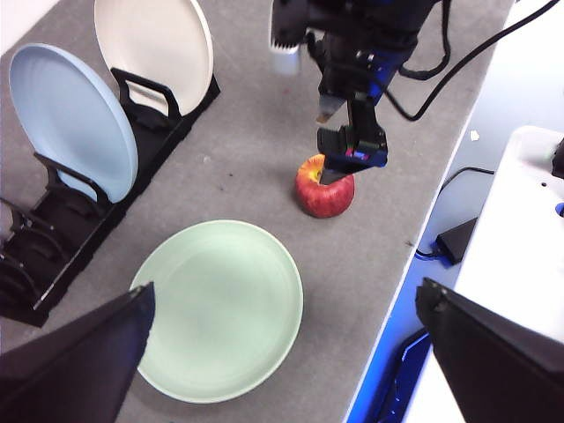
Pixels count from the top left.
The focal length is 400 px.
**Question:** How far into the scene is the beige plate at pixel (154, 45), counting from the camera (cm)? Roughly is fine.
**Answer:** I'd say 56 centimeters.

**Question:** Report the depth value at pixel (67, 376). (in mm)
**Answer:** 78 millimeters, roughly.

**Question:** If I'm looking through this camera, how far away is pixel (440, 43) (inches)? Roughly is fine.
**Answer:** About 23 inches.

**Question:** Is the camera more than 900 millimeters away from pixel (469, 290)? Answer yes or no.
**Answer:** No

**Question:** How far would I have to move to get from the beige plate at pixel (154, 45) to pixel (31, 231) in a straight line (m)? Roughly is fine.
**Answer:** Best guess: 0.30 meters.

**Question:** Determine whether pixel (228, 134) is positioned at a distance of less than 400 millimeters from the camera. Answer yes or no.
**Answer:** No

